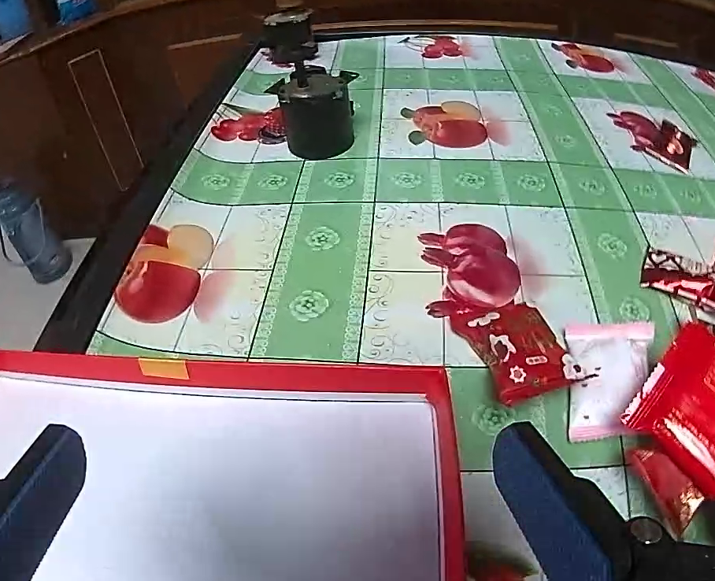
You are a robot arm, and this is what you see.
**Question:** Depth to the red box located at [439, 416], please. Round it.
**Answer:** Looks like 0.21 meters.

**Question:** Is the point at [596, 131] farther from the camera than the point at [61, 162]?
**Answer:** Nope.

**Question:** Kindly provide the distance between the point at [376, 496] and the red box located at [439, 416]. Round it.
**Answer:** About 0.05 meters.

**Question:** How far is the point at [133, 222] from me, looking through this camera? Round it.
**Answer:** That's 0.33 meters.

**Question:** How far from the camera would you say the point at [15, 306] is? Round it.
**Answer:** Maybe 1.31 meters.

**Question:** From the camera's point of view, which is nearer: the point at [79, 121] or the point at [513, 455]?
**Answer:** That's the point at [513, 455].

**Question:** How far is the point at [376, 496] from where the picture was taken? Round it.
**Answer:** That's 0.20 meters.

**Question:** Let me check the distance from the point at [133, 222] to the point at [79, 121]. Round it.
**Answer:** Somewhere around 1.18 meters.

